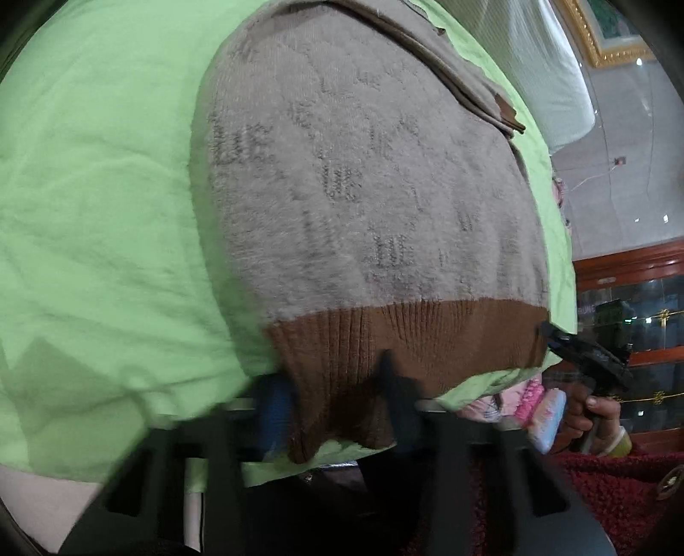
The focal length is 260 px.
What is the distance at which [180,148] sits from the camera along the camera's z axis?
0.269 feet

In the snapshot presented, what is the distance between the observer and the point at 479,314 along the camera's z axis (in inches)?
6.75

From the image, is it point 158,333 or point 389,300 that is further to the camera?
point 389,300

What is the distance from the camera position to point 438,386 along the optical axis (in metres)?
0.153

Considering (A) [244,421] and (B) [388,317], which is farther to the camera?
(B) [388,317]

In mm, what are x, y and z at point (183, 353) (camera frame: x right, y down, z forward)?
(-57, 25, 80)

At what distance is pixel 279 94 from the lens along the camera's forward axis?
0.104m

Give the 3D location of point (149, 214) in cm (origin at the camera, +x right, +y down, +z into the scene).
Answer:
(-7.1, -2.6, 7.6)

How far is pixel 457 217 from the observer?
167mm

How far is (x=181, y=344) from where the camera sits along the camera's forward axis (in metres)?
0.081

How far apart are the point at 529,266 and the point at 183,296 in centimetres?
31.8

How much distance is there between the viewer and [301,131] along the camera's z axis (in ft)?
0.355

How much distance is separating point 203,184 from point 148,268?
39mm

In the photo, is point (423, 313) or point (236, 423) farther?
point (423, 313)

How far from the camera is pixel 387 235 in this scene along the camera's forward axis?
12.8 cm

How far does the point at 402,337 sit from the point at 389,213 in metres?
0.065

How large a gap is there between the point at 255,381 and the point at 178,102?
0.127 meters

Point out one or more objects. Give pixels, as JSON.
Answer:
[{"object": "red-brown wooden glass cabinet", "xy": [637, 307]}]
